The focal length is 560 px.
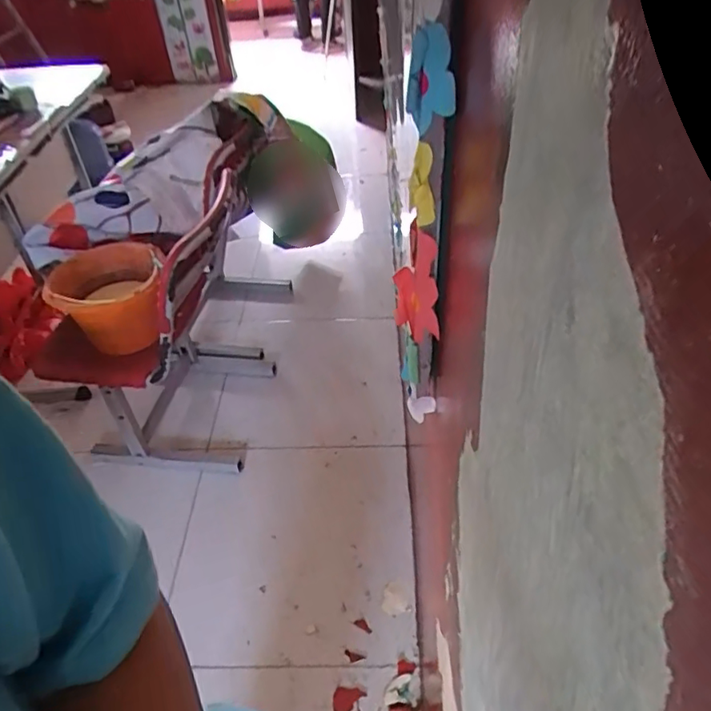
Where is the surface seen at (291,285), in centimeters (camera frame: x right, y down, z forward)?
(-27.1, -29.9, 239.8)

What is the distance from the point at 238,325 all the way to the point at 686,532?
2.058 m

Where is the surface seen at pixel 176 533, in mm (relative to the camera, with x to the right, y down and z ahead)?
(-468, 466, 1470)

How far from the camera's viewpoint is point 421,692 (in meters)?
1.179

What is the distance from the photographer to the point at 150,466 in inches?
62.61

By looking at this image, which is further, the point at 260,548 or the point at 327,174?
the point at 327,174

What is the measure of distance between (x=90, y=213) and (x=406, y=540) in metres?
1.154

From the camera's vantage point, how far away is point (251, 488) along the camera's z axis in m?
1.598

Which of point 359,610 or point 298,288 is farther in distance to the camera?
point 298,288

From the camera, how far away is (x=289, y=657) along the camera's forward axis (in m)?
1.263

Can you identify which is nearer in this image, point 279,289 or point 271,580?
point 271,580

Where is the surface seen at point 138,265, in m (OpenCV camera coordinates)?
(-0.534, -0.222, 1.386)

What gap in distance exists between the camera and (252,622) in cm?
131.6

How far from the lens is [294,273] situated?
8.686 feet

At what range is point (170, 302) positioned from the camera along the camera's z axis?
1178 millimetres

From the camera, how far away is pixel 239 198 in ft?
5.968

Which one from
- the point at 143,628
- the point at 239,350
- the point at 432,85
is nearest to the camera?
the point at 143,628

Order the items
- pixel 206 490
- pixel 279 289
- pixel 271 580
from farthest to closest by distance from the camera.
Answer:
pixel 279 289 > pixel 206 490 > pixel 271 580

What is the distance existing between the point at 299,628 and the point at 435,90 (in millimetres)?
1199

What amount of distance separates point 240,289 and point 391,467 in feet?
3.699

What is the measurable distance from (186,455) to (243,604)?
0.481 meters

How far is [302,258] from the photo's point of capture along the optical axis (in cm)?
263.1

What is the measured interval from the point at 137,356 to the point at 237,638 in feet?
2.303
